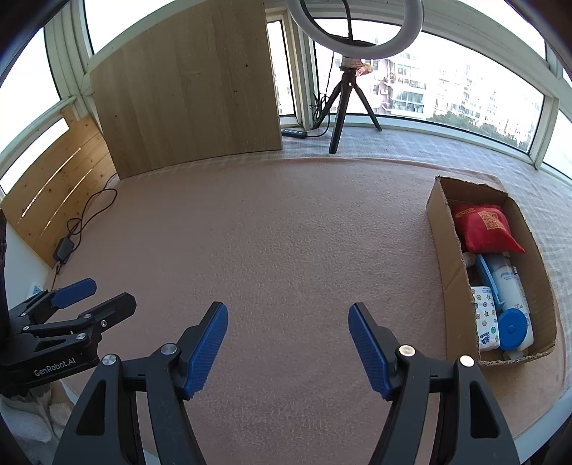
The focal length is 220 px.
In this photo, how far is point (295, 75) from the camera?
404 mm

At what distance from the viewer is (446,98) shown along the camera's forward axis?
1.291ft

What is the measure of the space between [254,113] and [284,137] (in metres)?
0.116

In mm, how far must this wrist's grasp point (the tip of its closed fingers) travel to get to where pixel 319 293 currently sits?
127

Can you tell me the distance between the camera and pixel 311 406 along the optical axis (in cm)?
17.4

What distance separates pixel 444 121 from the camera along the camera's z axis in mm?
450

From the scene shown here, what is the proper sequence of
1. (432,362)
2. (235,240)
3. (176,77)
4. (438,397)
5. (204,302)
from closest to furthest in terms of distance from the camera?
(432,362), (438,397), (204,302), (235,240), (176,77)

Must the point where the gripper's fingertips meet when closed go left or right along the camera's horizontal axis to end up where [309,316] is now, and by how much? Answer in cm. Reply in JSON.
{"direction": "right", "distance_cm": 2.4}

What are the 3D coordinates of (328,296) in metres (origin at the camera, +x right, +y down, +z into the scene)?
(0.047, 0.055, 0.246)

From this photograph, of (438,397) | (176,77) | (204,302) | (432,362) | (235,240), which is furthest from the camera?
(176,77)

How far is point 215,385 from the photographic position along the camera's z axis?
7.74 inches

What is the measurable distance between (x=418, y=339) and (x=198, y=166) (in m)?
0.545

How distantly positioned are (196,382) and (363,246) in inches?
10.15

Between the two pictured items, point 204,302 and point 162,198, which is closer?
point 204,302

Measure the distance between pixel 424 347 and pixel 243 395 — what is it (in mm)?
199

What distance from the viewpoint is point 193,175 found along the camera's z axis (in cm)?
45.3

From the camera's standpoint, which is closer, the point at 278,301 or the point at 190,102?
the point at 278,301

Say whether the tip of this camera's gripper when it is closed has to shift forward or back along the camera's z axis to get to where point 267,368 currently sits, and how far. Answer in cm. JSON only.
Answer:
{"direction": "forward", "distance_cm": 7.6}

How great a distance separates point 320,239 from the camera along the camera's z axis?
29.6 centimetres

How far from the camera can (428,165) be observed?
0.371 metres

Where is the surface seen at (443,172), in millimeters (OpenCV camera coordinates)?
(329, -160, 358)

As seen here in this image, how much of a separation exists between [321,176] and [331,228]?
0.127 m

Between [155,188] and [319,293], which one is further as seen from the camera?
[155,188]

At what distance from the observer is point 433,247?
26.0cm

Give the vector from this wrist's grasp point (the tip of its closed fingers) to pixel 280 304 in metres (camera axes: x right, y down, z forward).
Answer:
(-0.009, 0.028, 0.118)

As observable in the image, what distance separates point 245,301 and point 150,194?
389mm

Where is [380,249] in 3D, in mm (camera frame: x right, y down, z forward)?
(124, 1, 273)
